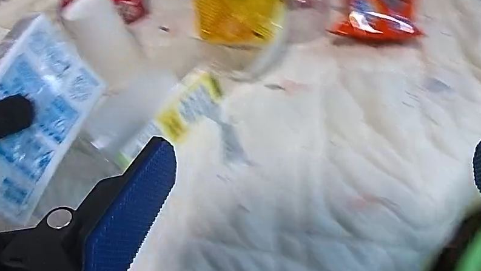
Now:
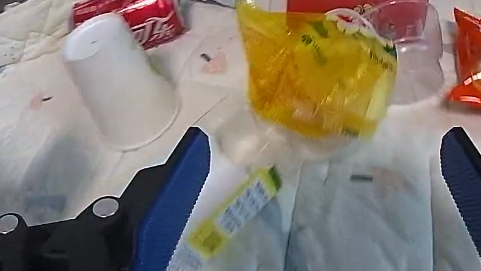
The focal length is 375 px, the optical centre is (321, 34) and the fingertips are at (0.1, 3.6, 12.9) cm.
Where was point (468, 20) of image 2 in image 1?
out of view
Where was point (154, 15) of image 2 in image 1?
out of view
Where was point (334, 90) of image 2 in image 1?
[251, 17]
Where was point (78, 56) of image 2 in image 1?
[76, 17]
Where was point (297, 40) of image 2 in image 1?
out of view
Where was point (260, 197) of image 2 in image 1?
[207, 99]
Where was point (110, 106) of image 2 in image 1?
[99, 54]
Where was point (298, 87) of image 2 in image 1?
[229, 18]
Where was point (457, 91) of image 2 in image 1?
[337, 28]
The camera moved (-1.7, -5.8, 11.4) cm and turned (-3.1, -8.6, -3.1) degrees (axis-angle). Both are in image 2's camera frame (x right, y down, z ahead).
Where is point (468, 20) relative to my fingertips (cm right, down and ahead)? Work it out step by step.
Same point in image 1: out of view, so can't triangulate
Depth by eye ≈ 26.2 cm
Right of the camera ≈ 10.9 cm
Down from the camera ≈ -1.1 cm
Offset = (right, down, depth) − fingertips = (10.9, -1.1, 26.2) − (0.1, 3.6, 12.9) = (10.8, -4.7, 13.3) cm
Between the fingers? no
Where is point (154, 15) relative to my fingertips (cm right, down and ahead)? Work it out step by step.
Same point in image 1: out of view, so can't triangulate
Depth by eye ≈ 31.7 cm
Right of the camera ≈ -15.2 cm
Down from the camera ≈ -1.8 cm
Offset = (right, down, depth) − fingertips = (-15.2, -1.8, 31.7) − (0.1, 3.6, 12.9) = (-15.3, -5.4, 18.8) cm
Between the fingers? no
